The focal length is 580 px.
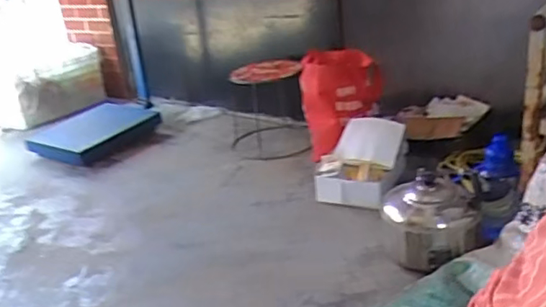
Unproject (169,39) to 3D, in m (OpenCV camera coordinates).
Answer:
(-0.430, -0.475, 2.397)

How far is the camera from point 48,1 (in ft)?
8.409

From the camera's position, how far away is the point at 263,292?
1.375m

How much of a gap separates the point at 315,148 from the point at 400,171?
0.432 meters

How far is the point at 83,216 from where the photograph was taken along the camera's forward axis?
177.8cm

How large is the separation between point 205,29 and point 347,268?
4.316 feet

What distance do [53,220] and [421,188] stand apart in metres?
1.096

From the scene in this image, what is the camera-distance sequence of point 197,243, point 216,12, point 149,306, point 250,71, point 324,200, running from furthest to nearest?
1. point 216,12
2. point 250,71
3. point 324,200
4. point 197,243
5. point 149,306

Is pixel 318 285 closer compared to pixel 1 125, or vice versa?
pixel 318 285

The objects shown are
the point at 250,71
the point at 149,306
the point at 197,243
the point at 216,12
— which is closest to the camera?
the point at 149,306

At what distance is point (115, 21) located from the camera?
7.817 feet

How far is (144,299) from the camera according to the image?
1384 millimetres

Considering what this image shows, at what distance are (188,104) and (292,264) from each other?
124.5 cm

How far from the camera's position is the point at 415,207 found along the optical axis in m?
1.394

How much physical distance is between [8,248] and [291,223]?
81.2cm

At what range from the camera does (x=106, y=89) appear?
2.770m

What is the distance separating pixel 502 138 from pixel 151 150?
1306 millimetres

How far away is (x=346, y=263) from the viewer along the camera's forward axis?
1474 millimetres

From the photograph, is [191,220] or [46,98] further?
[46,98]

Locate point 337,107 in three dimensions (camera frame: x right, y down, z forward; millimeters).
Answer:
(228, -162, 2033)

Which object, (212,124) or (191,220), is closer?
(191,220)

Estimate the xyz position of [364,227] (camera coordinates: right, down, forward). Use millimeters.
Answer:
(264, 212, 1654)

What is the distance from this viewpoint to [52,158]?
7.032 ft
